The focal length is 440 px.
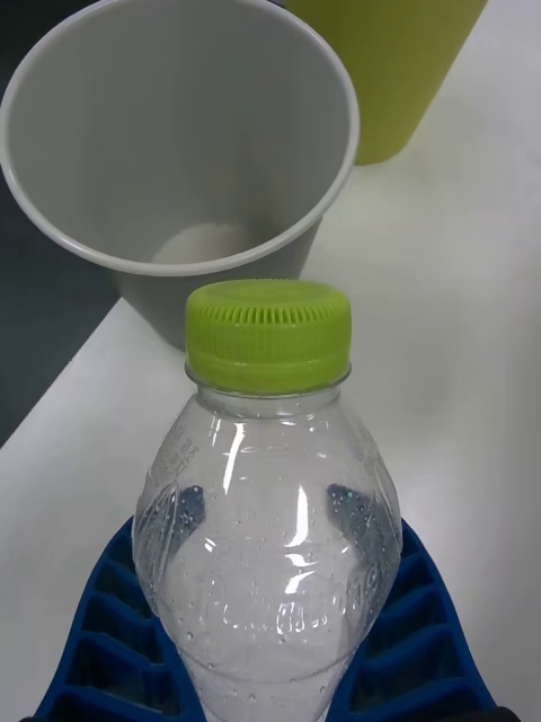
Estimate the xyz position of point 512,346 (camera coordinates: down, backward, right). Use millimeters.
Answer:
(-17, -465, 257)

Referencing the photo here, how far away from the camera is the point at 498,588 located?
399 millimetres

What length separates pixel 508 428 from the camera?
1.446 ft

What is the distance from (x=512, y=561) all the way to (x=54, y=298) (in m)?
0.518

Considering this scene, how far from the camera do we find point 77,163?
0.323 meters

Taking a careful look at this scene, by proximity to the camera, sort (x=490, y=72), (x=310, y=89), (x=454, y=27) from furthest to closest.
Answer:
(x=490, y=72) > (x=454, y=27) > (x=310, y=89)

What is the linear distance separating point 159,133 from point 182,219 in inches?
4.46

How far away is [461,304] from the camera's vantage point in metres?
0.477

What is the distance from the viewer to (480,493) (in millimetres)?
422

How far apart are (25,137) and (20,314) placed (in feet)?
0.779

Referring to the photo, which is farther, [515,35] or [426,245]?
[515,35]

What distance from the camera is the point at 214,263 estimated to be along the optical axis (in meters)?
0.228

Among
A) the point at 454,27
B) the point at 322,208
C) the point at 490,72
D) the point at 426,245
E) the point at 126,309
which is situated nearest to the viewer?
the point at 322,208

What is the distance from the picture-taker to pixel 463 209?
512 millimetres

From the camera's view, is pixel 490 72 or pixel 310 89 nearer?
pixel 310 89

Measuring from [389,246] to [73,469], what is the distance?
0.403 m

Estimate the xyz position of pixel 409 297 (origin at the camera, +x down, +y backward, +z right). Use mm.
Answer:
(-71, -478, 152)

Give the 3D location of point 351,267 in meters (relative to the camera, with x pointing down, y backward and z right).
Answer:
(-0.105, -0.486, 0.090)

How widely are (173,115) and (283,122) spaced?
0.313ft

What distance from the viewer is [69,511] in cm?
40.8

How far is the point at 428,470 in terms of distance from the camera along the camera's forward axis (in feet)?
1.399

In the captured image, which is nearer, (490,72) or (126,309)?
(126,309)

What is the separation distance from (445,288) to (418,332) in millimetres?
62
